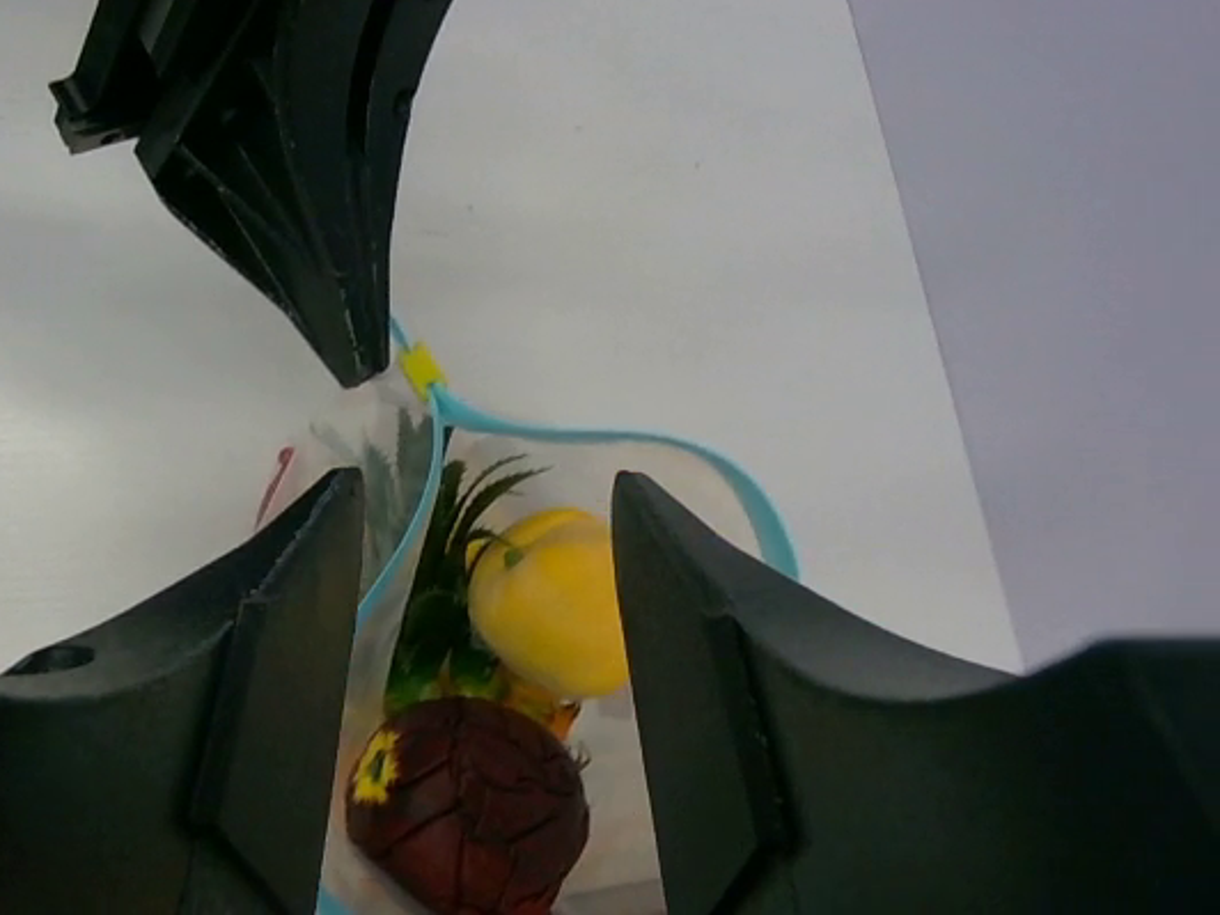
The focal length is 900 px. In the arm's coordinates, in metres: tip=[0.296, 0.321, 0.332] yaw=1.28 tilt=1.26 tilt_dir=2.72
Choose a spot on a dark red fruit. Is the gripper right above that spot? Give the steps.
Dark red fruit: at (468, 810)
Where the gripper would land: (239, 639)
Error right in the image ≈ 0.041 m
Error up in the image ≈ -0.059 m
Image right, in the arm's axes = (cos(yaw), sin(yaw)) = (cos(1.28), sin(1.28)) = (0.287, 0.958)
Image up, in the arm's axes = (-sin(yaw), cos(yaw)) = (-0.958, 0.287)
Move = error right * image right + error up * image up = 0.041 * (0.287, 0.958) + (-0.059) * (-0.958, 0.287) = (0.068, 0.022) m
Goal = tip + move = (0.296, 0.321) + (0.068, 0.022) = (0.364, 0.343) m
Length of the move = sqrt(0.068^2 + 0.022^2) = 0.071 m
Lined up (within 0.02 m)? 0.071 >= 0.02, so no
